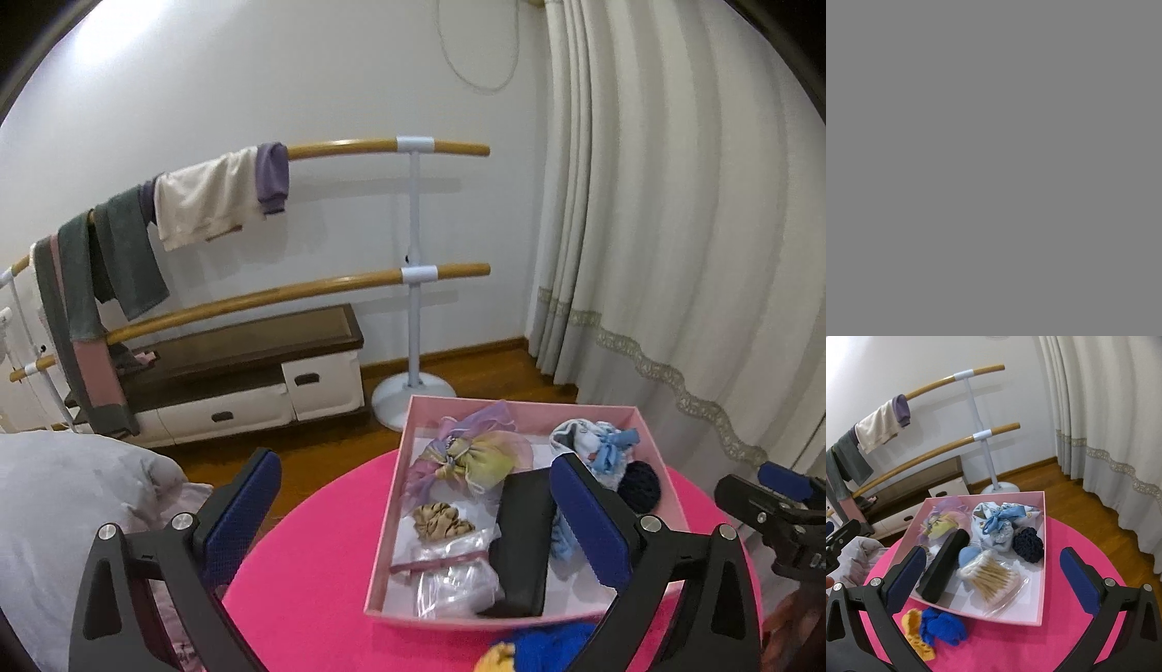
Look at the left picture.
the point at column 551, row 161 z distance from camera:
113 centimeters.
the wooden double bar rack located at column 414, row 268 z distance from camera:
105 centimeters.
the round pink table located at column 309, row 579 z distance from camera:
25 centimeters.
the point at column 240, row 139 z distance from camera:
81 centimeters.
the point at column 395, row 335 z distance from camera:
140 centimeters.
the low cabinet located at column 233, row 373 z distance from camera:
104 centimeters.
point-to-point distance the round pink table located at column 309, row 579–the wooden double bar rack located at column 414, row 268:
95 centimeters.
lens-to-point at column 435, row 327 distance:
150 centimeters.
